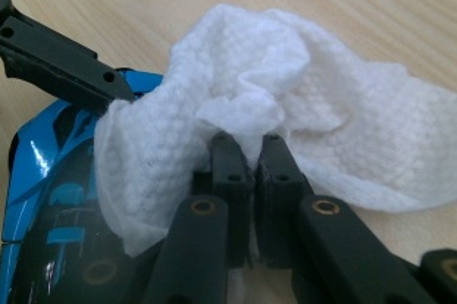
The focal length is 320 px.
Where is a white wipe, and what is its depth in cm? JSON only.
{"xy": [401, 146], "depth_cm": 8.8}
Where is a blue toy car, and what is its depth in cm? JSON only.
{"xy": [49, 226], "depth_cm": 9.0}
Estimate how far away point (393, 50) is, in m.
0.12
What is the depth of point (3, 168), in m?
0.14
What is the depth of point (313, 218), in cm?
6.0
